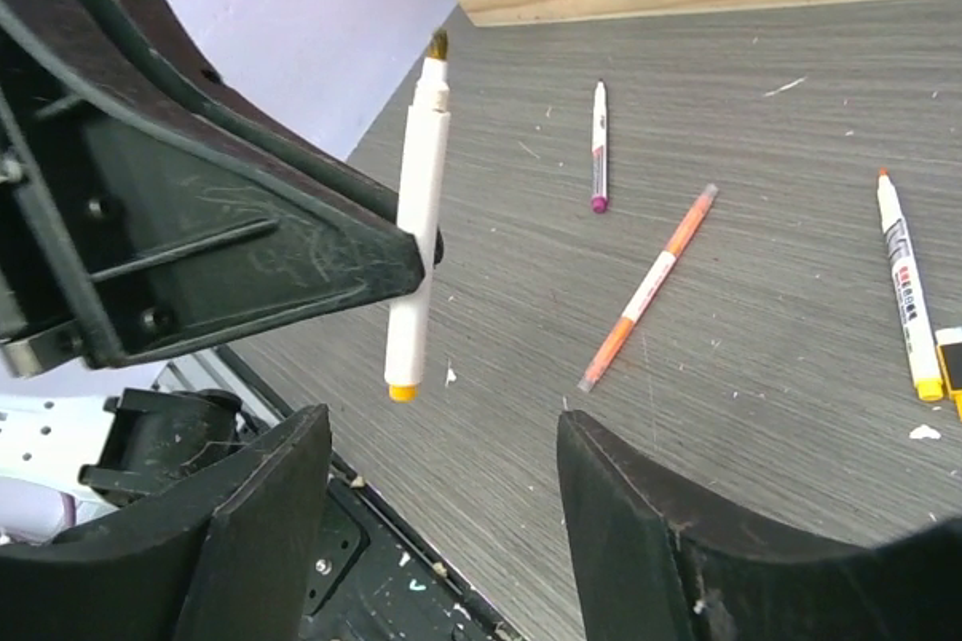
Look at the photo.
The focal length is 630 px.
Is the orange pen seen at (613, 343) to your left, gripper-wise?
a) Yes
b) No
b) No
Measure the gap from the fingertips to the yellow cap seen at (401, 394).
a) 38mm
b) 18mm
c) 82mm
b) 18mm
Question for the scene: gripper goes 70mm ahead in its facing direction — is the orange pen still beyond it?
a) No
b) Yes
b) Yes
